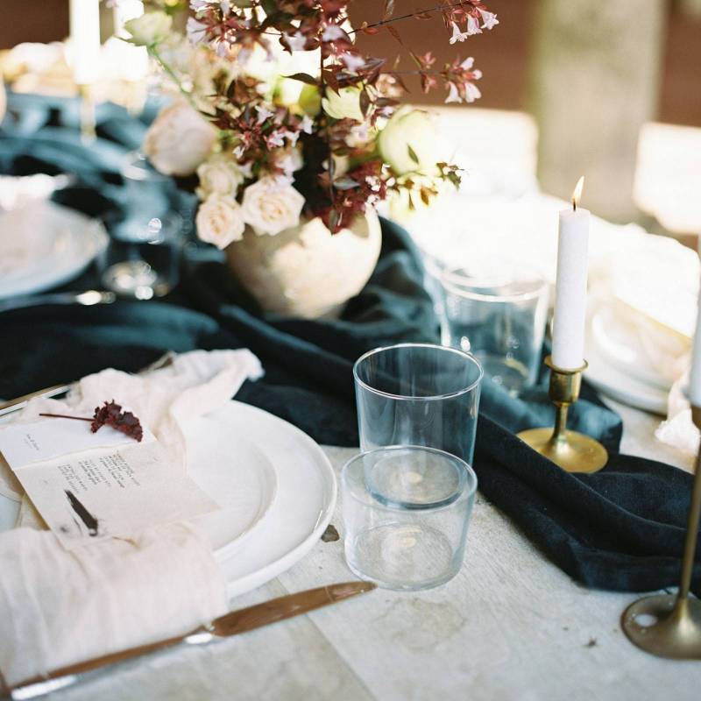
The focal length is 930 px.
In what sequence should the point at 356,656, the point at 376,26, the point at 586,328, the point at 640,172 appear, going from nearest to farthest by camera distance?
the point at 356,656, the point at 376,26, the point at 586,328, the point at 640,172

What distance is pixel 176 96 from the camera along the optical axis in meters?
1.38

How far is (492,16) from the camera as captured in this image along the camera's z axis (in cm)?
101

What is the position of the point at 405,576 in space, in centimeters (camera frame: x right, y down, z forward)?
(5, 20, 83)

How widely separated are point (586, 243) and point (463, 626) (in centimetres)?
38

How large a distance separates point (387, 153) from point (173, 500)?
533 mm

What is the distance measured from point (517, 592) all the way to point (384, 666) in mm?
157

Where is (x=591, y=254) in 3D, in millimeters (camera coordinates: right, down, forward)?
(370, -148, 1431)

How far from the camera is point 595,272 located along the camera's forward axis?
132 centimetres

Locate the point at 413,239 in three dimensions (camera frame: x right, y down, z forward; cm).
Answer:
(10, -18, 155)

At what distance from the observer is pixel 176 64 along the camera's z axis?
49.5 inches

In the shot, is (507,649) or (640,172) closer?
(507,649)

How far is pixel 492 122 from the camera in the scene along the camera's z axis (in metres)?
4.39

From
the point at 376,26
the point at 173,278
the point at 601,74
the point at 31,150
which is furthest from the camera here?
the point at 601,74

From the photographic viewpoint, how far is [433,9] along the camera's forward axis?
1016 millimetres

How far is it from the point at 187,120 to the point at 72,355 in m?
0.35

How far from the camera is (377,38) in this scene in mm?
5344

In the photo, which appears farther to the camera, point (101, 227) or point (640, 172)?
point (640, 172)

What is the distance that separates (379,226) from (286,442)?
50 cm

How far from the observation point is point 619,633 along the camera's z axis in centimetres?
78

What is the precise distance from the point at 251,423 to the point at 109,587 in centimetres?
34

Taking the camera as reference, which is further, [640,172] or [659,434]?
[640,172]

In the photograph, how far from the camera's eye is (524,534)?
0.91 meters
